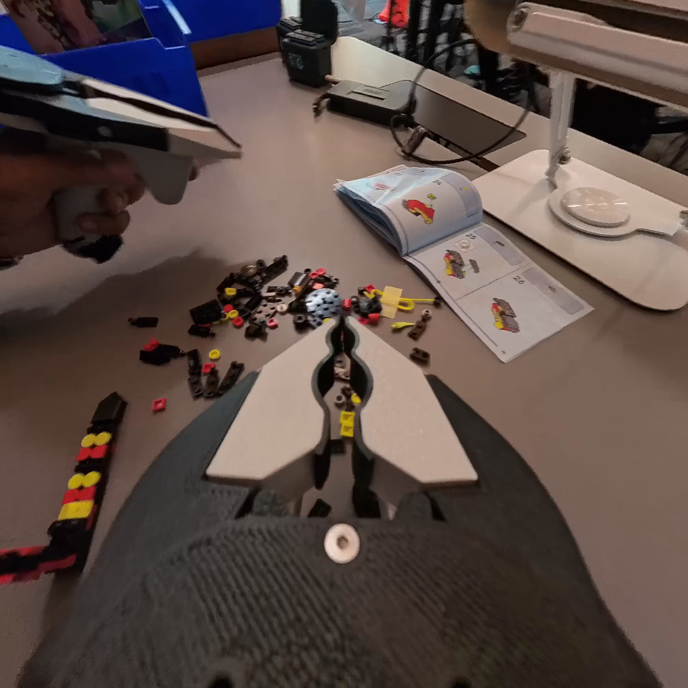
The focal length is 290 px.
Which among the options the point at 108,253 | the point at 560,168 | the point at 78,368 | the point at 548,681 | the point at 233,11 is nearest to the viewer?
the point at 548,681

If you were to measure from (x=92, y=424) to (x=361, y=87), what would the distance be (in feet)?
1.786

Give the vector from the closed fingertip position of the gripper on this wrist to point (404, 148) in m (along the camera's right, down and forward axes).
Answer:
(0.077, -0.235, 0.216)

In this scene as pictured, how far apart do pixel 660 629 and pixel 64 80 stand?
17.88 inches

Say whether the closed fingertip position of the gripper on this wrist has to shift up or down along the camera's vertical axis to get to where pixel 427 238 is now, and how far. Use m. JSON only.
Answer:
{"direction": "up", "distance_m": 0.088}

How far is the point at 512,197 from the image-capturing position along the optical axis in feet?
1.054

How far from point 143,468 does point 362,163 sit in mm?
392

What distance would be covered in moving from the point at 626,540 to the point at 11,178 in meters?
0.416

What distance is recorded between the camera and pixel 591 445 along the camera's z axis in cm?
18.7

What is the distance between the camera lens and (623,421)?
19.4 cm

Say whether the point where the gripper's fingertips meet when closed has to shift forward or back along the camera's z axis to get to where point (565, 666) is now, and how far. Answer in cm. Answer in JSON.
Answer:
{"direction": "back", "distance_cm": 11.5}

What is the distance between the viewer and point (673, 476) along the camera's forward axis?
0.176 metres

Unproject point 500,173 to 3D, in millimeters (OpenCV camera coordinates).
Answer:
(187, -204, 345)

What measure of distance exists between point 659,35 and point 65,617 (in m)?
0.459

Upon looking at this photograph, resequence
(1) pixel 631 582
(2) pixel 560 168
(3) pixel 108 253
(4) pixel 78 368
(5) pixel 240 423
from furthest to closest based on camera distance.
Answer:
(2) pixel 560 168 > (3) pixel 108 253 > (4) pixel 78 368 > (1) pixel 631 582 > (5) pixel 240 423

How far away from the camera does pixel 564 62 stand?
0.201 meters

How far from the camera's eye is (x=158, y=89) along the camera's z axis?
0.347 meters

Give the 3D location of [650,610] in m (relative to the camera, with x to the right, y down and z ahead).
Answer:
(0.154, 0.134, 0.145)

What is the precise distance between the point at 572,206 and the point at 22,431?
1.666 feet

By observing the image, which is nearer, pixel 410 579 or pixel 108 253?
pixel 410 579

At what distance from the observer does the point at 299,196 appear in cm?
33.6

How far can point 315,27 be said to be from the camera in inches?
18.60

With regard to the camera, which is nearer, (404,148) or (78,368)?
(78,368)

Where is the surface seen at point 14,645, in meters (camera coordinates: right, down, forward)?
(-0.163, 0.149, 0.143)

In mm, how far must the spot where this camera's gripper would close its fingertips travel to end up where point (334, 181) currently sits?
270

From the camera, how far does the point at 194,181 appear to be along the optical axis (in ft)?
1.164

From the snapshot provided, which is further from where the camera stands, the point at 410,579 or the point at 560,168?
the point at 560,168
